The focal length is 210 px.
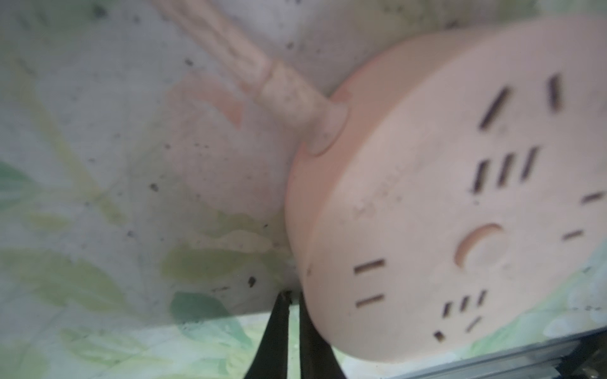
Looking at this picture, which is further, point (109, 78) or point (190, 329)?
point (190, 329)

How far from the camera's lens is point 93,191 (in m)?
0.061

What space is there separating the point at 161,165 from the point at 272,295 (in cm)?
6.6

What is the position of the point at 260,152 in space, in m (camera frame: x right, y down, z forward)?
(-0.011, -0.009, 0.065)

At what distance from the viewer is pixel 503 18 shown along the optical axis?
0.204 ft

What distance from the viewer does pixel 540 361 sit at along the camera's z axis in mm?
196

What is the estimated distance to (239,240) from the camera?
3.06 inches

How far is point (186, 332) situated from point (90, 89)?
0.302 feet

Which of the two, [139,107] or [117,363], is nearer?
[139,107]

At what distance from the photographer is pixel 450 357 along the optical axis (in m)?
0.155

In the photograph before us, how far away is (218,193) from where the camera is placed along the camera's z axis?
68 millimetres

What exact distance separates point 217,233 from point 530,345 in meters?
0.268

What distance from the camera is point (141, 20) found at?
4.8cm

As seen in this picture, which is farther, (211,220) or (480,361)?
(480,361)

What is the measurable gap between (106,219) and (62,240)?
1.5 centimetres

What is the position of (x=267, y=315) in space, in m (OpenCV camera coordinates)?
(-0.013, 0.058, 0.098)

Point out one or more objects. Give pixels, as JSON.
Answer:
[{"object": "socket", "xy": [443, 213]}]

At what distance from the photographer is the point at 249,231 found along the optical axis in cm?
7.7
